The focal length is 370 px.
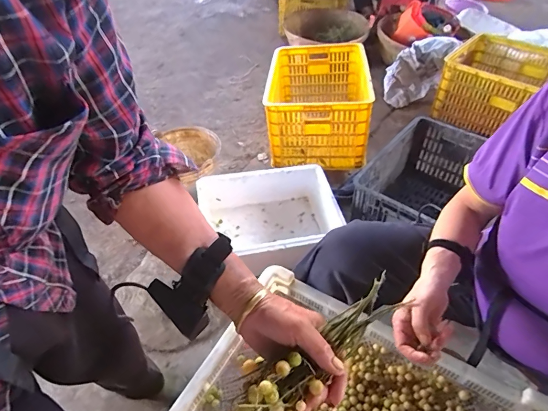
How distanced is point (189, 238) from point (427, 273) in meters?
0.38

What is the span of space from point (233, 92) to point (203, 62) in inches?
22.41

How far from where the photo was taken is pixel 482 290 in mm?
692

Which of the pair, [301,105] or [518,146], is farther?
[301,105]

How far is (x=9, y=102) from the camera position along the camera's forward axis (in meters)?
0.21

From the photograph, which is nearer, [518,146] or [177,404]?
[518,146]

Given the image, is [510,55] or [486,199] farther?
[510,55]

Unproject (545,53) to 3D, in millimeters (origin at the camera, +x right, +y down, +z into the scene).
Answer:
(1255, -700, 1726)

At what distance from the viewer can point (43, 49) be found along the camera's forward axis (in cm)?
20.5

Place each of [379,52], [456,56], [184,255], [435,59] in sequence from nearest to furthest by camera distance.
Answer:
1. [184,255]
2. [456,56]
3. [435,59]
4. [379,52]

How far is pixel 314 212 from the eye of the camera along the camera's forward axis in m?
1.39

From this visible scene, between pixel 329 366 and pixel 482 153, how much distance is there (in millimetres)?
531

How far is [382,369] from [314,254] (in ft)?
0.84

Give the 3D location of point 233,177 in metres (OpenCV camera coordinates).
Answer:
(-0.141, -0.099, 1.294)

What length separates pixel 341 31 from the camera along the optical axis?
2446mm

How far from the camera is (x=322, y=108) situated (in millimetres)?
1397

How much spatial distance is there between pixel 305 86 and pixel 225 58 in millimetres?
910

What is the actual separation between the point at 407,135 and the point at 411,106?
0.59 metres

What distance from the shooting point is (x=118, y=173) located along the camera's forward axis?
343 mm

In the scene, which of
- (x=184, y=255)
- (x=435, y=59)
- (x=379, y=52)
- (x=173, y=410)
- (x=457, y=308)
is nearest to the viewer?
(x=184, y=255)

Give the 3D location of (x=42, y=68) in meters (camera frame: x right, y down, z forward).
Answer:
(-0.135, -0.080, 0.214)

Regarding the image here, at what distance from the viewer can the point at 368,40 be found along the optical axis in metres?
2.37

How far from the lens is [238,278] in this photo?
37.7cm
